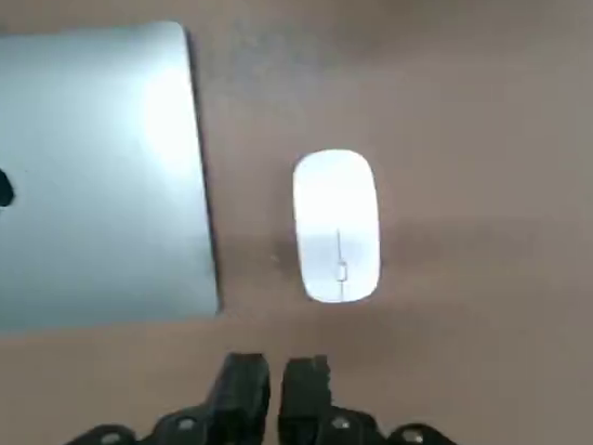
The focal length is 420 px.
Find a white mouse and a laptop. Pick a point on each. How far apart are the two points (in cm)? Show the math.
White mouse: pixel (337, 209), depth ≈ 29.9 cm
Laptop: pixel (81, 213), depth ≈ 30.6 cm
Offset in the image plane ≈ 18.7 cm
Depth offset = 30.6 − 29.9 = 0.7 cm
Straight-line distance = √(offset in the image plane² + depth offset²) = √(18.7² + 0.7²) = 18.7 cm
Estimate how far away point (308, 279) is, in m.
0.309
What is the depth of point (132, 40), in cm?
28.6
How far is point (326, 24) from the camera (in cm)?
29.2
